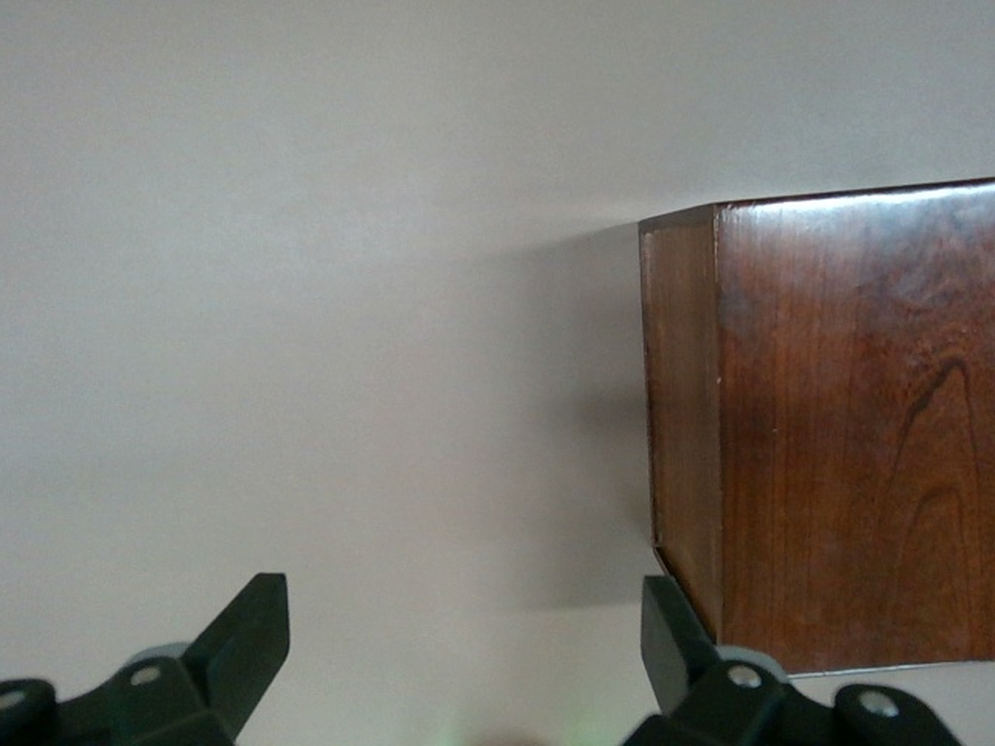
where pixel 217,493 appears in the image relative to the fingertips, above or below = above
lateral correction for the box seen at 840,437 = right
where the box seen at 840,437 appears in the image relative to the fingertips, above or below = above
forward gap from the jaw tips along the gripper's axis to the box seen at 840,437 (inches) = 9.6
